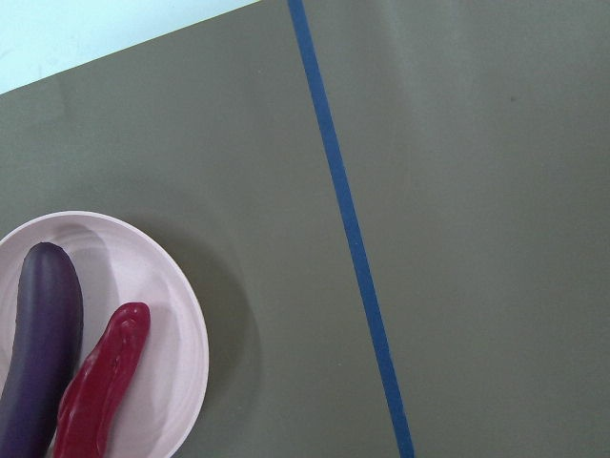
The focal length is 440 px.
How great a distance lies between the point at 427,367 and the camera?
0.30 m

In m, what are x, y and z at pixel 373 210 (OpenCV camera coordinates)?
(0.047, -0.014, 0.303)

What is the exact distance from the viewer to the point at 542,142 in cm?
28.3

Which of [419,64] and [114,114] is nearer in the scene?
[419,64]

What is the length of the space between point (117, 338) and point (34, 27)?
0.34 meters

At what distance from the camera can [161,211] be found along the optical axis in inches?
13.09

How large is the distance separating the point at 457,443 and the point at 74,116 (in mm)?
368

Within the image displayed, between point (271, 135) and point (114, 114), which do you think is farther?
point (114, 114)

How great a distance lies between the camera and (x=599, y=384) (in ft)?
0.92

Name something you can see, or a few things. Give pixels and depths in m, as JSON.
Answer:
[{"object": "purple eggplant", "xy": [39, 353], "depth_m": 0.307}, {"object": "red chili pepper", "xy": [100, 391], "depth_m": 0.309}]

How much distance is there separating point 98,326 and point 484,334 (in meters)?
0.28

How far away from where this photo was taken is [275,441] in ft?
1.05

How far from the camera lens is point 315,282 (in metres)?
0.31

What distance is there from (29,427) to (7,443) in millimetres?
16

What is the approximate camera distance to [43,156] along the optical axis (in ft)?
1.15

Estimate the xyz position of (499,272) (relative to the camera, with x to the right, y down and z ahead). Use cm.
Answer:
(12.8, 2.7, 29.0)

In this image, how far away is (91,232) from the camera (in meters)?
0.33
